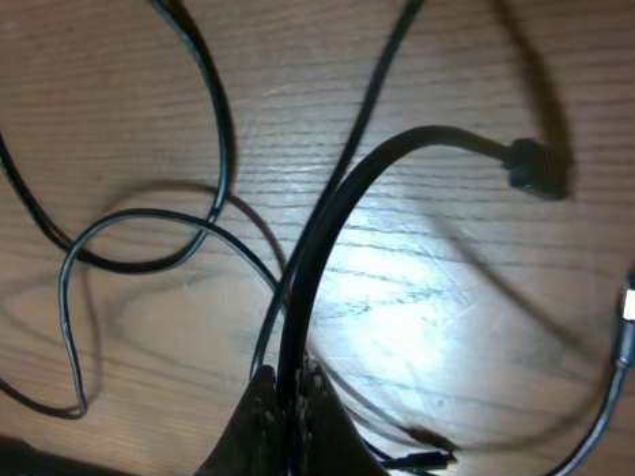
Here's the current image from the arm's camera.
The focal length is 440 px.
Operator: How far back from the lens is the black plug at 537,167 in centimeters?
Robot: ~15.8 centimeters.
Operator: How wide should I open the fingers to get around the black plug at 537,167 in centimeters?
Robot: ~2.2 centimeters.
